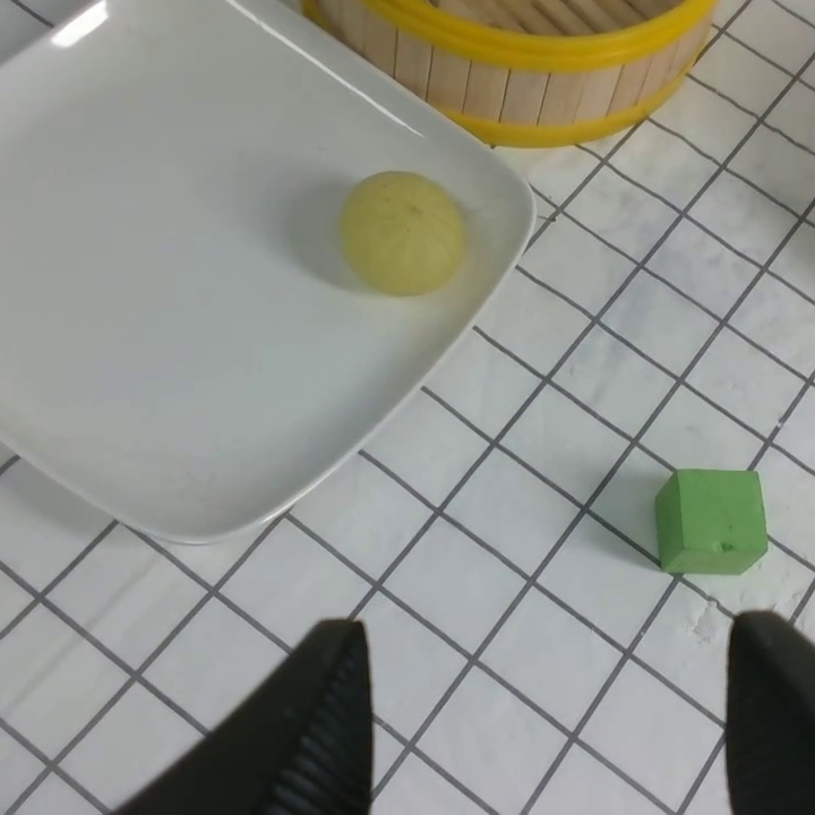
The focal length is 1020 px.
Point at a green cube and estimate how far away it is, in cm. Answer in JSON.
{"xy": [706, 502], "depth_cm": 40.4}
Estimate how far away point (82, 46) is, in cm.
48.7
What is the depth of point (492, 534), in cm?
42.3
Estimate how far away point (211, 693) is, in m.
0.38
